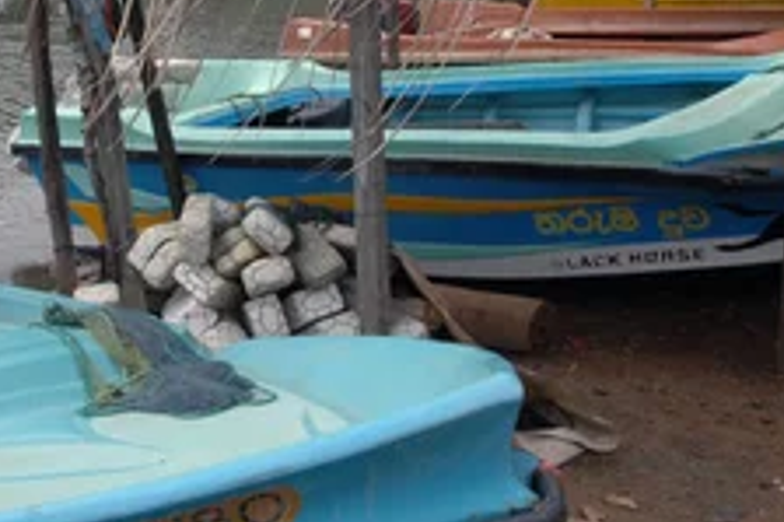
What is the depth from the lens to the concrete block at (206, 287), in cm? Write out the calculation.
Edges: (176, 266), (235, 306)
True size parallel to the image plane: about 32.2 cm
Size in pixels = sqrt((235 - 176)^2 + (306 - 266)^2) = 71 px
Focal length: about 1500 px
Depth = focal length * true size / size in pixels = 1500 * 32.2 / 71 = 680.3 cm
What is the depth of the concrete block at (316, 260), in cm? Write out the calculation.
Edges: (312, 223), (312, 289)
True size parallel to the image plane: about 29.4 cm
Size in pixels = 289 - 223 = 66 px
Depth = focal length * true size / size in pixels = 1500 * 29.4 / 66 = 668.2 cm
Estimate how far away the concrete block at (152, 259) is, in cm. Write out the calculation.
Edges: (156, 225), (155, 290)
True size parallel to the image plane: about 29.5 cm
Size in pixels = sqrt((156 - 155)^2 + (290 - 225)^2) = 65 px
Depth = focal length * true size / size in pixels = 1500 * 29.5 / 65 = 680.8 cm
